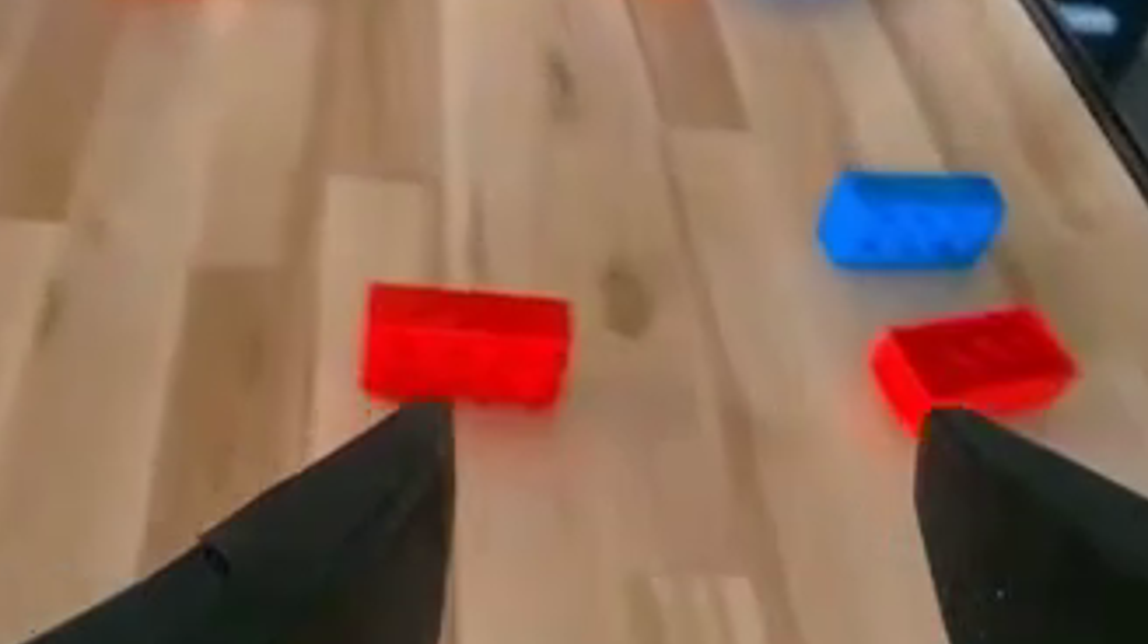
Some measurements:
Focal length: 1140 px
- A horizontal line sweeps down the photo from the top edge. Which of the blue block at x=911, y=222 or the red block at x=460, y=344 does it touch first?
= the blue block
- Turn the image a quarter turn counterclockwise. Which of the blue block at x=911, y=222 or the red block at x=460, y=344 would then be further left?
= the blue block
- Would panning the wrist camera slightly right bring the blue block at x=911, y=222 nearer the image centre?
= yes
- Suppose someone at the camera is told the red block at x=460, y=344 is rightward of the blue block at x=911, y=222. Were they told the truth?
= no
